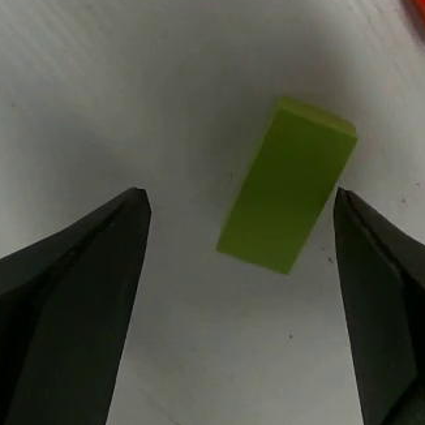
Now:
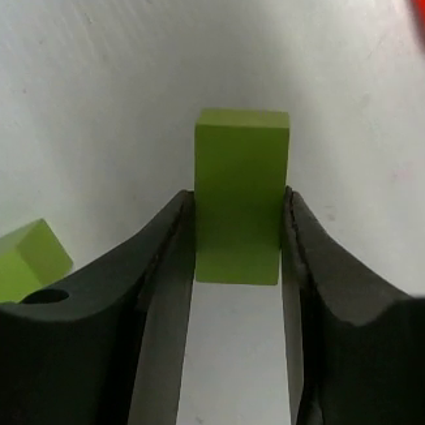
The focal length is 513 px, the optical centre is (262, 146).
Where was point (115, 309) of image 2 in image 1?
on the gripper
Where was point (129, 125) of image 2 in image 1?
[60, 182]
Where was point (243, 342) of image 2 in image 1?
[246, 408]
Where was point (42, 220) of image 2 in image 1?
out of view
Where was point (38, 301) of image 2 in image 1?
on the gripper
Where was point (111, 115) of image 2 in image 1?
[35, 173]
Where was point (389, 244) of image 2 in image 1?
hidden
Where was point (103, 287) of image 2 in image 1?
on the gripper
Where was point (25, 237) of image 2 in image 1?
out of view
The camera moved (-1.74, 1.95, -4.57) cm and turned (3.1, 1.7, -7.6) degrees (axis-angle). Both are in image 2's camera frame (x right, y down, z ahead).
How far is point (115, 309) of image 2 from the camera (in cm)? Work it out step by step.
Same point in image 1: it moves with the camera, so can't triangulate
Depth ~ 6.7 cm
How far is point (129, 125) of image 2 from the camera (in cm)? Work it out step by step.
Same point in image 1: (60, 182)
Lens distortion: small
With the camera's turn undone = (60, 182) rotated by (-3.1, -1.7, 7.6) degrees = (37, 182)
Disparity in x = 37 - 129 = -92 px
Pixels from centre = 37 - 262 = -225 px
Depth = (focal length * move right - pixels from centre * move ahead) / disparity = (513 * (-1.74) - (-225) * (-4.57)) / (-92) = (-892.62 - 1028.25) / (-92) = -1920.87 / (-92) = 20.9 cm
